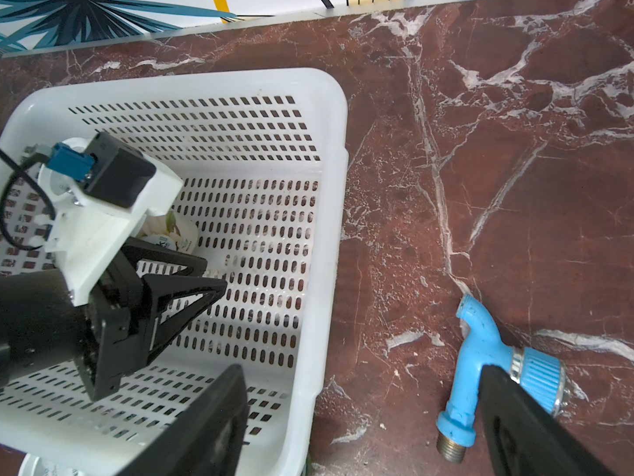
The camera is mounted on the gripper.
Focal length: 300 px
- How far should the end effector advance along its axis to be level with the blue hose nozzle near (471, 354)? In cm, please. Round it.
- 9 centimetres along the approach axis.
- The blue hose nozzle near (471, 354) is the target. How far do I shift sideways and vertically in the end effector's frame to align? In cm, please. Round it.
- Move 8 centimetres right and 10 centimetres down.
